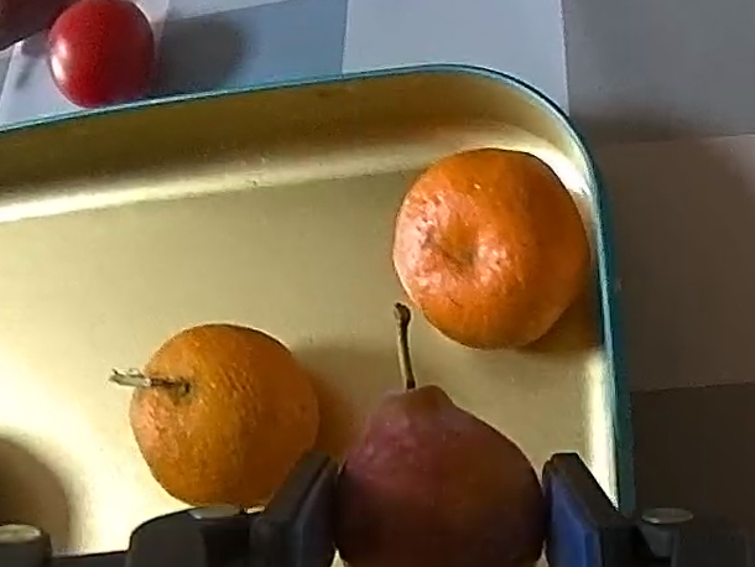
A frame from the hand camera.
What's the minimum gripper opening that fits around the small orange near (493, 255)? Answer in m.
To fit around the small orange near (493, 255), the fingers should spread 0.044 m.
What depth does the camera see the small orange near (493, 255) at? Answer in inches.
Measured from the camera, the small orange near (493, 255) is 7.7 in away.
